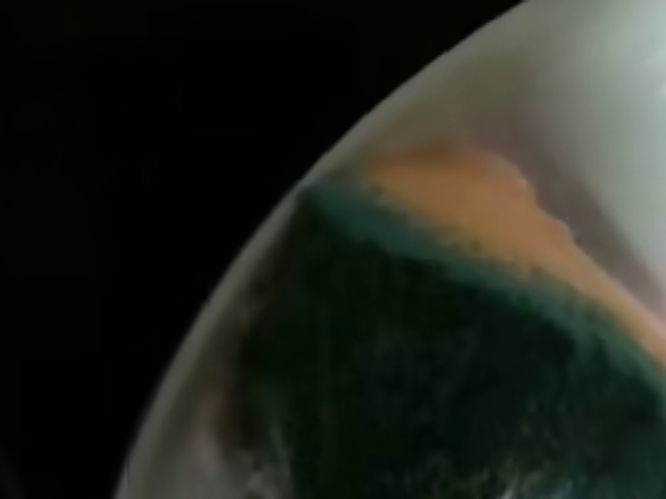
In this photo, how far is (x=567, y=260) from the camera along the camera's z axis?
0.094m

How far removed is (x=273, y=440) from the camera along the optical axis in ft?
0.263

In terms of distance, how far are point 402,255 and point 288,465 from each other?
23mm

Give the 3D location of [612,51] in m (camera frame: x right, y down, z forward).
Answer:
(0.034, -0.024, 0.098)

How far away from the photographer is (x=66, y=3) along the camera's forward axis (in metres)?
0.092

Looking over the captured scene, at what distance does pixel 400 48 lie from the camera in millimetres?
97

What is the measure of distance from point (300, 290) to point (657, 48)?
0.179 ft

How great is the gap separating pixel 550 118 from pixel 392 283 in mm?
35

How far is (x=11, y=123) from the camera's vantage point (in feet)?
0.305

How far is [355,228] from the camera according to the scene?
0.081 m

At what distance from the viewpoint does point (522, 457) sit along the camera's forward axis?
2.98 inches

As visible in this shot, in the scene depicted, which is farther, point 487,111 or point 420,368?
point 487,111

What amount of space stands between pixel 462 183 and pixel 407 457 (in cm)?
3.3

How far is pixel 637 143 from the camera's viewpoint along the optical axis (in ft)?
0.332

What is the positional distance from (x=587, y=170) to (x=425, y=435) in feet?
0.143

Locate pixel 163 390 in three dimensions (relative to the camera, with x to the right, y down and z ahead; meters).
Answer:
(-0.019, 0.016, 0.093)

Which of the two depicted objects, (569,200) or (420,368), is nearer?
(420,368)

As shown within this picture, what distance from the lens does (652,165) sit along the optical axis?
0.335ft

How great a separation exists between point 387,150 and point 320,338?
2.7 centimetres

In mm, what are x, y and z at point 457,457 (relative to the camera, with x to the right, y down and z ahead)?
(12, 20, 76)

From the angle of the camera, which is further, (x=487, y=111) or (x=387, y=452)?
(x=487, y=111)
